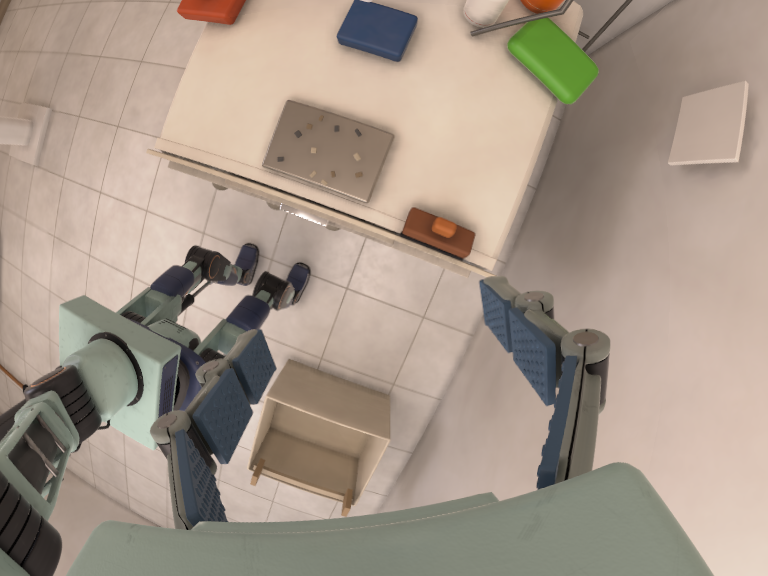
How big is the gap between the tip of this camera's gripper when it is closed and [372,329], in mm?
1464

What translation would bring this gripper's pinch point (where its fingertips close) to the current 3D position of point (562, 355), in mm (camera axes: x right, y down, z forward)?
(60, -2, -67)

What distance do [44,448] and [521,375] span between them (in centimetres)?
114.9

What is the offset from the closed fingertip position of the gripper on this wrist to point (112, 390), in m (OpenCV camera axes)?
(-0.442, 0.146, 0.298)

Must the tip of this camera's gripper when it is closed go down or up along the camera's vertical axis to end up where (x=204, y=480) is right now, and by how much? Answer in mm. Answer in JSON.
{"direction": "down", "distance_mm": 34}

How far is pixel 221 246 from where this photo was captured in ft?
5.058

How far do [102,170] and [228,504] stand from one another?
2.130 m

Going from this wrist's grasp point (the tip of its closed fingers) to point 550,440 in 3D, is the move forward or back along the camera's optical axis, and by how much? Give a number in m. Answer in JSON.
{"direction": "back", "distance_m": 0.101}

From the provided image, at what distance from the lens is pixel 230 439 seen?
0.123m

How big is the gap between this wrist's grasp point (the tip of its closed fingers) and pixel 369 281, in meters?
1.406

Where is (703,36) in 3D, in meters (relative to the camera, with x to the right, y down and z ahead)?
(0.825, -0.649, 0.512)

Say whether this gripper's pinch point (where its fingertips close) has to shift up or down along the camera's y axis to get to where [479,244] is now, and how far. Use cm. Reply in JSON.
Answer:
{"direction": "up", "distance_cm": 10.7}

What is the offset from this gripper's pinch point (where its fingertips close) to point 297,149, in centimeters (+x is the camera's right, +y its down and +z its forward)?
(-15.5, -27.9, 45.9)

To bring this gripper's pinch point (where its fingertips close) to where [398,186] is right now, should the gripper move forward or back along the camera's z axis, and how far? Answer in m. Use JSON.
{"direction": "forward", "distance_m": 0.490}

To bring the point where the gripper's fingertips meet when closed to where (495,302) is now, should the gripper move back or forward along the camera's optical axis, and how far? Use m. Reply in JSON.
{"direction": "back", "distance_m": 0.020}

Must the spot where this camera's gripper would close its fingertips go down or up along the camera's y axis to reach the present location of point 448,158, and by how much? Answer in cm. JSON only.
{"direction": "up", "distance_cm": 26.5}

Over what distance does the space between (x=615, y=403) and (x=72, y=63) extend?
287.5 cm

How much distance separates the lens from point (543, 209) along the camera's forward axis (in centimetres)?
132.7

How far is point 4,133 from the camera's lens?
1112mm

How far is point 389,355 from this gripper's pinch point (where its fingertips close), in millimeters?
1510
